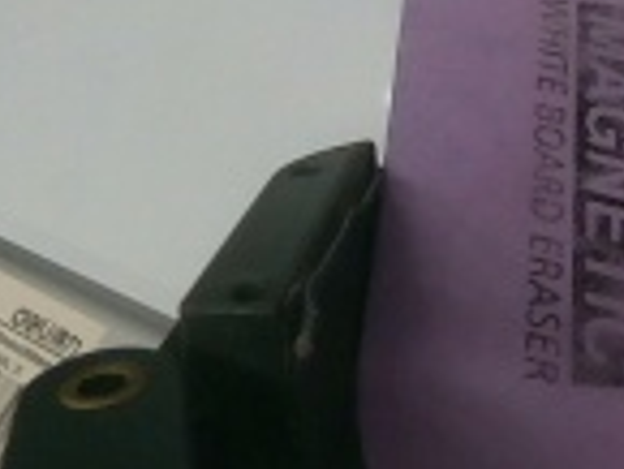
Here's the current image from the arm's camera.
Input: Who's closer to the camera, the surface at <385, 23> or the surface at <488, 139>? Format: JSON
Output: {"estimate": "surface at <488, 139>"}
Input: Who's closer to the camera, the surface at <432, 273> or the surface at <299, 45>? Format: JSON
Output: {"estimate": "surface at <432, 273>"}
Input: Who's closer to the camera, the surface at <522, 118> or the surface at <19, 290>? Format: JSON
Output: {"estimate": "surface at <522, 118>"}
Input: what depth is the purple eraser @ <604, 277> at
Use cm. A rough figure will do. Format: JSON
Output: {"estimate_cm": 8}
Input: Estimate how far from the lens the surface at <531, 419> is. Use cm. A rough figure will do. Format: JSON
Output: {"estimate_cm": 8}
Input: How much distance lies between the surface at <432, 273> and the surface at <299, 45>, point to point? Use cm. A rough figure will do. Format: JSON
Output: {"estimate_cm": 11}
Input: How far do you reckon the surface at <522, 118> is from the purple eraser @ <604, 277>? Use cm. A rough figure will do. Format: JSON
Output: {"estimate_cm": 2}
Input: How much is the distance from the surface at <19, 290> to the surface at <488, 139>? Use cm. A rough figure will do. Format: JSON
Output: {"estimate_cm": 11}
